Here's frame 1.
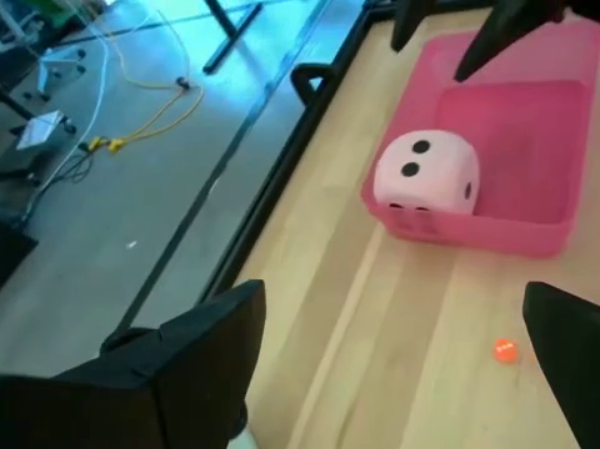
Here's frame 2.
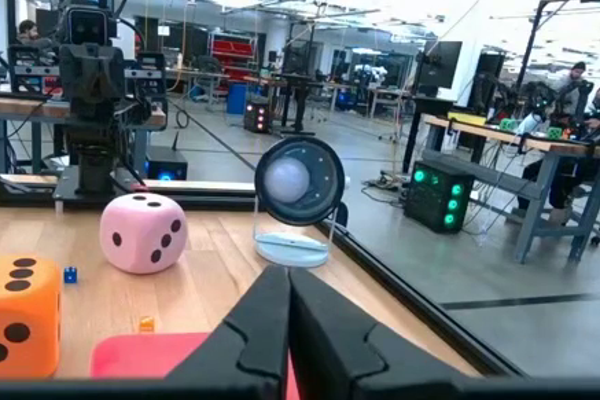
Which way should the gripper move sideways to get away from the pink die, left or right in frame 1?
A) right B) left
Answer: B
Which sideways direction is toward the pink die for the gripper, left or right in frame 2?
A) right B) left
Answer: B
